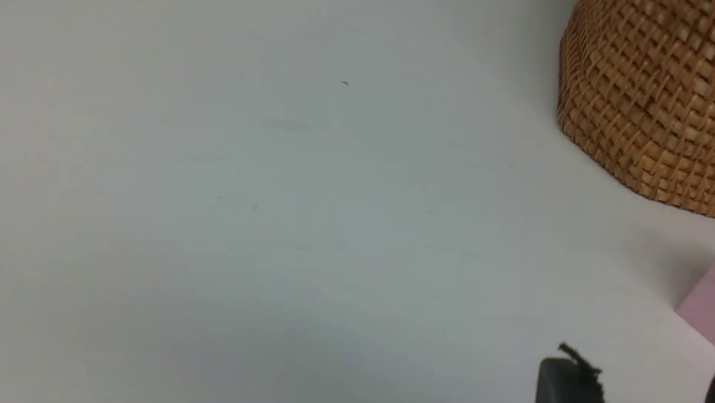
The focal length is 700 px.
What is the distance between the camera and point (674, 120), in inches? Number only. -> 12.8
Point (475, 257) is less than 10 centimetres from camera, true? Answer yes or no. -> no
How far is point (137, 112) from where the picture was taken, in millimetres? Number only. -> 317
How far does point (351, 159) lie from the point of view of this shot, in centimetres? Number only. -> 32.6
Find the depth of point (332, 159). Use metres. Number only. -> 0.323
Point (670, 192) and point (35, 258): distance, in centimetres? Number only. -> 28.7
